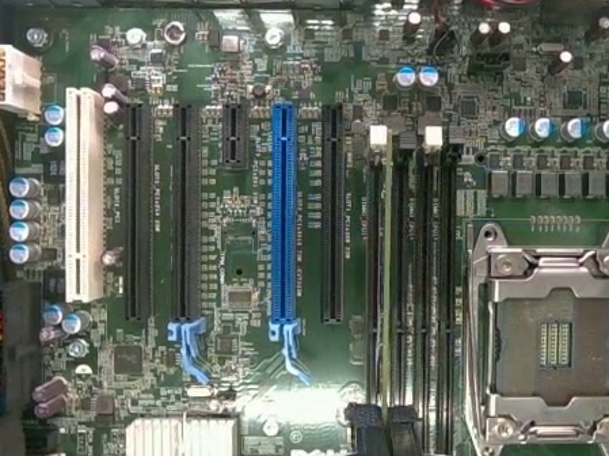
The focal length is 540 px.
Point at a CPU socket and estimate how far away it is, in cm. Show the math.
Position in the image: (555, 349)
Opposite edges: (557, 249), (559, 443)
Size in pixels = √((559 - 557)² + (443 - 249)²) = 194 px
True size ≈ 8.3 cm
Distance from the camera = focal length × true size / size in pixels = 540 × 8.3 / 194 = 23.1 cm
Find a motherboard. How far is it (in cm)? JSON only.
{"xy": [301, 216], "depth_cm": 22.8}
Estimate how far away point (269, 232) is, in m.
0.227
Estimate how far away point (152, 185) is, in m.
0.226
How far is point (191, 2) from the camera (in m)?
0.222
